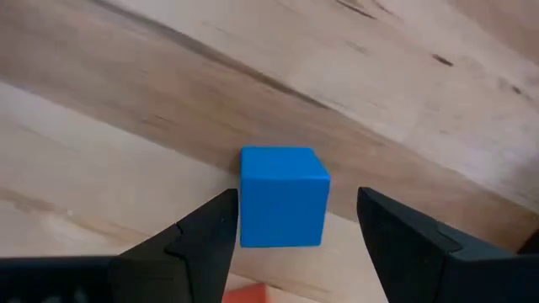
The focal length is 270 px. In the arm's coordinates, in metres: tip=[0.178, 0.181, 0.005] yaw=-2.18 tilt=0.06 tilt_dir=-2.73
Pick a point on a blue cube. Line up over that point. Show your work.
Blue cube: at (285, 176)
Where the gripper would land: (300, 199)
Gap right in the picture ≈ -0.008 m
Gap up in the picture ≈ 0.016 m
Picture right, in the arm's axes = (cos(yaw), sin(yaw)) = (cos(-2.18), sin(-2.18)) = (-0.572, -0.820)
Picture up, in the arm's axes = (-sin(yaw), cos(yaw)) = (0.820, -0.572)
Move = gap right × picture right + gap up × picture up = -0.008 × (-0.572, -0.820) + 0.016 × (0.820, -0.572) = (0.018, -0.003) m
Target = tip + move = (0.178, 0.181) + (0.018, -0.003) = (0.196, 0.178) m
Length of the move = √(0.018² + (-0.003)²) = 0.018 m
Lined up already (within 0.02 m)? 0.018 < 0.02, so yes
